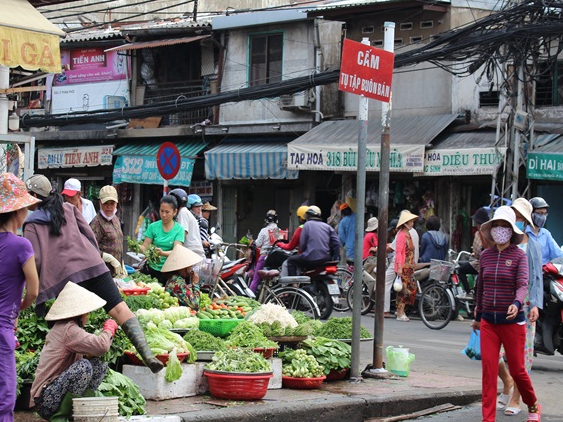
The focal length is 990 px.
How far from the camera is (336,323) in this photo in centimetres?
1033

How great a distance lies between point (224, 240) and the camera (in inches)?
1165

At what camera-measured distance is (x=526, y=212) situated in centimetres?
916

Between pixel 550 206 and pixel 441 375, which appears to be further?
pixel 550 206

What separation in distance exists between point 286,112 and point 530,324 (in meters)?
18.7

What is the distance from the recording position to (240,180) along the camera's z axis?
29163 millimetres

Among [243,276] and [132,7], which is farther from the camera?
[132,7]

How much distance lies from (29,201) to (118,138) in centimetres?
2548

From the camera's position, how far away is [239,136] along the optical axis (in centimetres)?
2882

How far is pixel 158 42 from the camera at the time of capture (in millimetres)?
28763

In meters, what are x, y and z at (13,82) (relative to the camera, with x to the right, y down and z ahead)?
(-4.54, -2.17, 16.75)

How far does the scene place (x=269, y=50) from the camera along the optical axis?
2831 centimetres

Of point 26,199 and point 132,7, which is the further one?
point 132,7

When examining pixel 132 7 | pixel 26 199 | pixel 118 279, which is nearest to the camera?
pixel 26 199

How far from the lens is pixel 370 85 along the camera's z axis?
9384 mm

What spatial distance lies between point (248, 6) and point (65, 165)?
11509mm

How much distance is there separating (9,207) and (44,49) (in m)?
6.59

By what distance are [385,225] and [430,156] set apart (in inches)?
526

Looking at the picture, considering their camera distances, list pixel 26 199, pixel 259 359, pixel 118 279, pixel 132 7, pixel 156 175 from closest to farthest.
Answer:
pixel 26 199 → pixel 259 359 → pixel 118 279 → pixel 156 175 → pixel 132 7

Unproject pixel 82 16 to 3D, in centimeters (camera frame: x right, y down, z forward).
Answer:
(-722, -706, 3591)

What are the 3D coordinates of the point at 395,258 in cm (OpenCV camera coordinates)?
(207, 86, 1803)

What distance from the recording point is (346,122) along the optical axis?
26347 mm

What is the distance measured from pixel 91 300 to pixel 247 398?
1.89 meters
